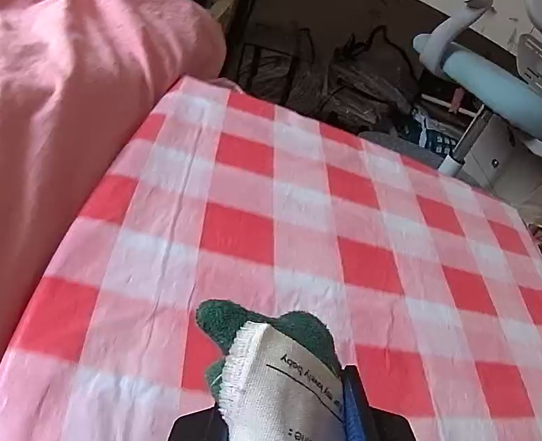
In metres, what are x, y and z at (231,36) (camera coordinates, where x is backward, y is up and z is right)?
(-1.264, 0.585, -0.127)

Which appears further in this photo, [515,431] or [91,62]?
[91,62]

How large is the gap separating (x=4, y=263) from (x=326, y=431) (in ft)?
0.705

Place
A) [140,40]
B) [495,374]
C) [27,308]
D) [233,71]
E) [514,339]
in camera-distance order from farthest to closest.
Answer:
[233,71] → [140,40] → [514,339] → [495,374] → [27,308]

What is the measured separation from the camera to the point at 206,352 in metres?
0.235

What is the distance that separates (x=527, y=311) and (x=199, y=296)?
340 mm

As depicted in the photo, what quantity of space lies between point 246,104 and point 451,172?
70.9 centimetres

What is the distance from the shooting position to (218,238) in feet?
1.020

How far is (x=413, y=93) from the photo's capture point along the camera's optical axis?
5.161ft

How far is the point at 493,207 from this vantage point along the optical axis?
52.7 centimetres

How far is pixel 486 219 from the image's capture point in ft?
1.629

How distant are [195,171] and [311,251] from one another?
0.120 meters

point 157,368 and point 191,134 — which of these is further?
point 191,134

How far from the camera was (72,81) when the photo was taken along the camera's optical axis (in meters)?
0.325

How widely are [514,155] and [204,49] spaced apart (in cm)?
94.9

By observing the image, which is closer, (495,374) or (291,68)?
(495,374)

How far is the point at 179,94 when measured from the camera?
1.474 feet

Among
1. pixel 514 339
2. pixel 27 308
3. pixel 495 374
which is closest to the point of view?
pixel 27 308

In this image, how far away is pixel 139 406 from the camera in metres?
0.195

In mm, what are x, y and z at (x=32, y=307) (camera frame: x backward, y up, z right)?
(-214, -46, -137)

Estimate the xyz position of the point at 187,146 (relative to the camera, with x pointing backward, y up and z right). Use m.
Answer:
(-0.384, 0.069, -0.077)

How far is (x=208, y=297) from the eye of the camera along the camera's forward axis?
267 mm

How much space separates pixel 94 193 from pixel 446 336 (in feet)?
0.974
